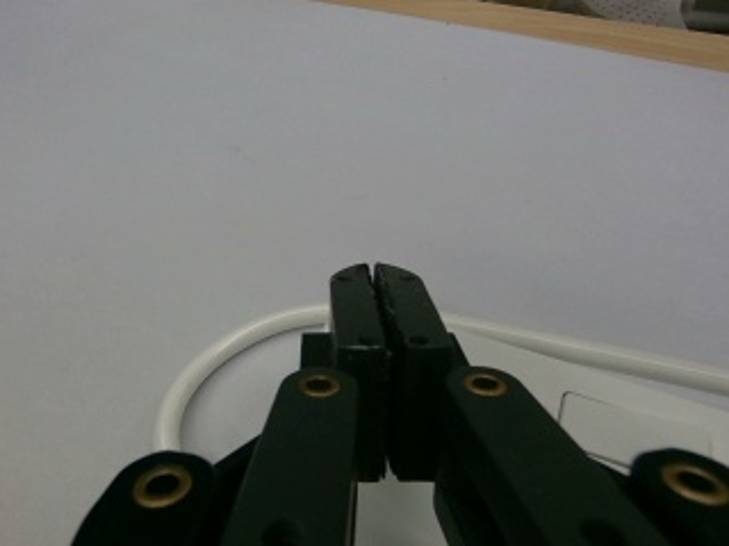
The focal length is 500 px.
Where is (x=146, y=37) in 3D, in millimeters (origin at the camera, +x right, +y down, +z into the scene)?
(-157, -171, 345)

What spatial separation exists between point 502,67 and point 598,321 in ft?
0.584

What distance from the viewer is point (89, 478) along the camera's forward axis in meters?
0.132

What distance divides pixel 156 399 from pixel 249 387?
0.030 metres

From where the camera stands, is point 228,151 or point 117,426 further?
point 228,151

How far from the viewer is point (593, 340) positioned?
158 mm

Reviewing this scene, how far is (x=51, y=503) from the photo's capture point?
12.8 centimetres

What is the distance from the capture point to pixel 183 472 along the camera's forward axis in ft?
0.186

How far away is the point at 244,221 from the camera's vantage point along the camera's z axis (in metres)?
0.204

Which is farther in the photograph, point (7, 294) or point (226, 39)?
point (226, 39)

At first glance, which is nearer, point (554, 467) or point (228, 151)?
point (554, 467)

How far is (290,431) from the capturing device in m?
0.061

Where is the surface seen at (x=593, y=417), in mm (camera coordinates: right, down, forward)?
(51, 33, 115)

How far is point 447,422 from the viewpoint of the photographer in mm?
71

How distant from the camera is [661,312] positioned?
0.165 meters

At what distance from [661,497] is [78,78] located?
1.196 ft

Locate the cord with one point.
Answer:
(222, 351)

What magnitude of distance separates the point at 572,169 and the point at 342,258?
108 millimetres
